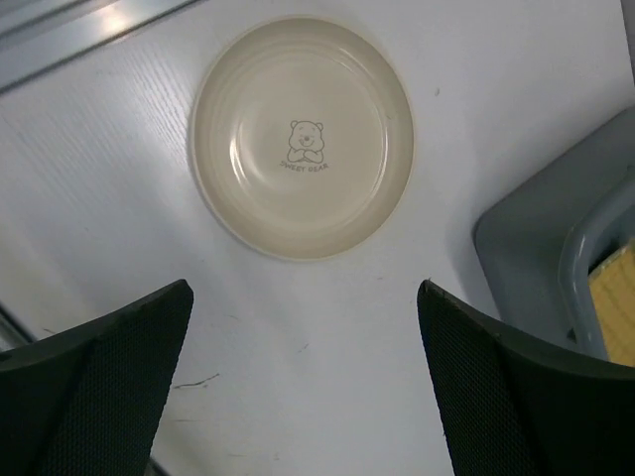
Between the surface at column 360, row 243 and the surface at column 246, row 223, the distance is 11.2 centimeters.
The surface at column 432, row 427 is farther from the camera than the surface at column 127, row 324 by 36.9 centimeters.
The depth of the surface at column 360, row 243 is 37.7 centimeters.
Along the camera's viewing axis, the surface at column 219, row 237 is 33.2 centimeters out.
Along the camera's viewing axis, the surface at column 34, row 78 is 26.5 centimeters out.
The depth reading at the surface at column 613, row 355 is 54.2 centimeters.
